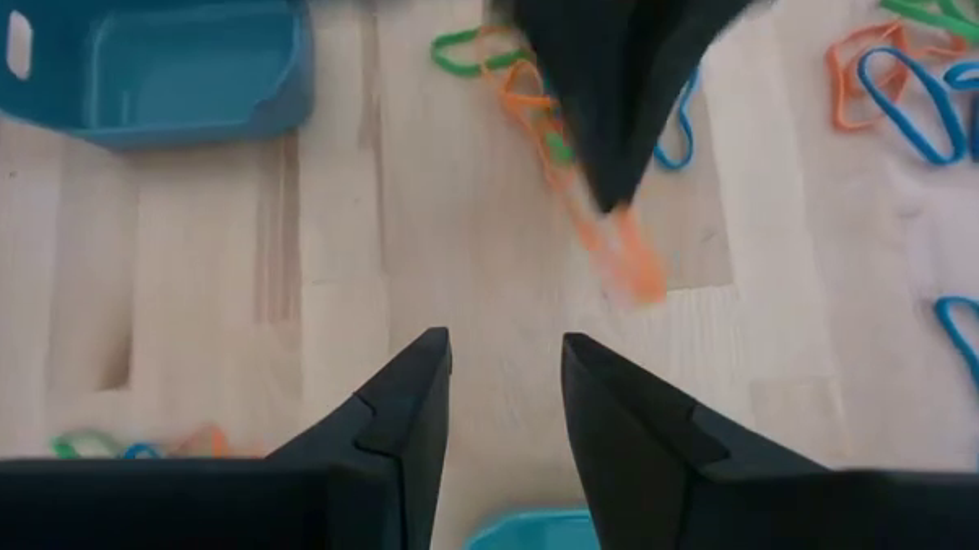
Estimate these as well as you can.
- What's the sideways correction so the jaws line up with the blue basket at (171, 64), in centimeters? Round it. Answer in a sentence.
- Laterally, the blue basket at (171, 64) lies away from the gripper tips by 18 cm to the left.
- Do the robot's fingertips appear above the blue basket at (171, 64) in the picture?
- No.
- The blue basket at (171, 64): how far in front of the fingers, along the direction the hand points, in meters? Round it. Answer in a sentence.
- Looking down the gripper's axis, the fingertips are behind the blue basket at (171, 64) by 0.23 m.
